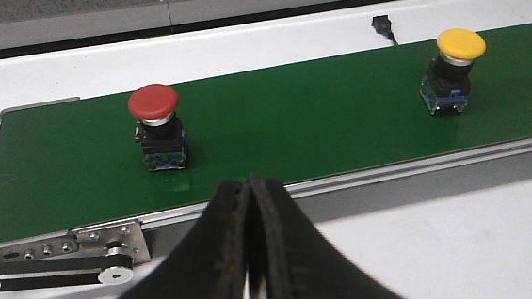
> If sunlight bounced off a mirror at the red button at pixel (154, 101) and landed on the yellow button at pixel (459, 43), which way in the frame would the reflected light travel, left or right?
right
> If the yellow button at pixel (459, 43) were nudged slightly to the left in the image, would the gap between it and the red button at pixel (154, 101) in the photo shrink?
yes
